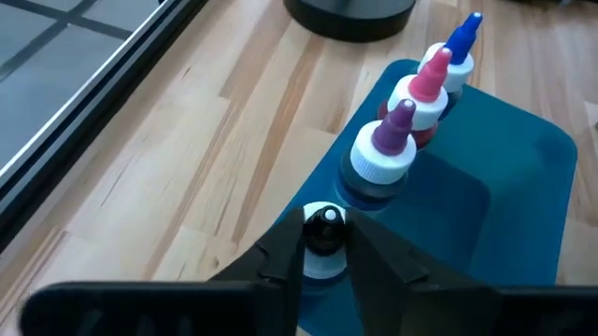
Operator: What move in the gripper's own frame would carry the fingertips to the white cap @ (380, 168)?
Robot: right 0.025m, up 0.010m and forward 0.031m
